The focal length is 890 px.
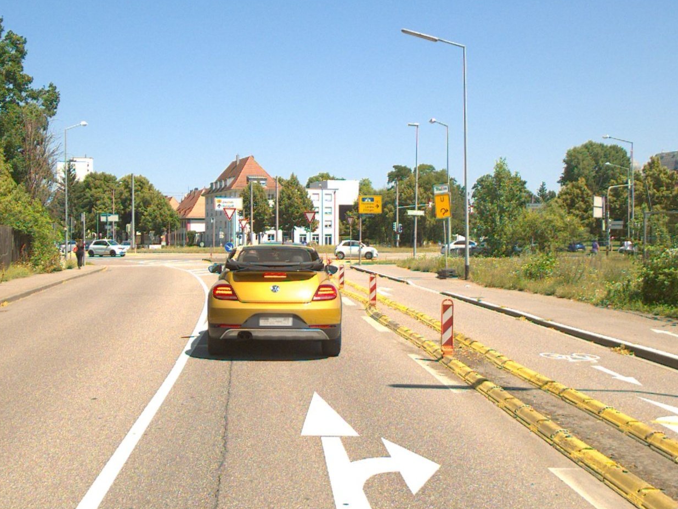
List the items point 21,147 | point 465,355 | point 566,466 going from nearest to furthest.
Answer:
point 566,466 → point 465,355 → point 21,147

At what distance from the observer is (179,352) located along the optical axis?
1215 cm

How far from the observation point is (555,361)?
11783mm

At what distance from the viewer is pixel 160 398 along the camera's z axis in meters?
8.61

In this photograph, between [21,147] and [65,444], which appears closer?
[65,444]

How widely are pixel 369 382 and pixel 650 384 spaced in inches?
122

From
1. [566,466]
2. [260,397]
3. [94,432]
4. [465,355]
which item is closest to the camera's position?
[566,466]

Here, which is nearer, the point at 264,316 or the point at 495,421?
the point at 495,421

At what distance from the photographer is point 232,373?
33.3 feet

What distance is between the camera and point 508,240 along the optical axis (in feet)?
190

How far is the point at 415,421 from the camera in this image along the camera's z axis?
7600 mm

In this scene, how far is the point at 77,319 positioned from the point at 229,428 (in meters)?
11.2

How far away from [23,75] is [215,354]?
4561 centimetres

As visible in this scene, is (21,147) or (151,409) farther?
(21,147)

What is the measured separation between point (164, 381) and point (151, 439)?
265cm

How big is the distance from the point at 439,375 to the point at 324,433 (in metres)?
3.54

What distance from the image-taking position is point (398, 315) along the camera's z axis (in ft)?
59.6

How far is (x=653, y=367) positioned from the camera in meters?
11.3

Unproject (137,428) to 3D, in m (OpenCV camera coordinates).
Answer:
(-1.68, 1.39, 7.31)

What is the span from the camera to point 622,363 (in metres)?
11.7

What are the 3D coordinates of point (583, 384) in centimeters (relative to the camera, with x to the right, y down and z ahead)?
(267, 135, 995)

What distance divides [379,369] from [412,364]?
75cm

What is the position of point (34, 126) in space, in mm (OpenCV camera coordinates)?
(-16935, -6774, 48172)
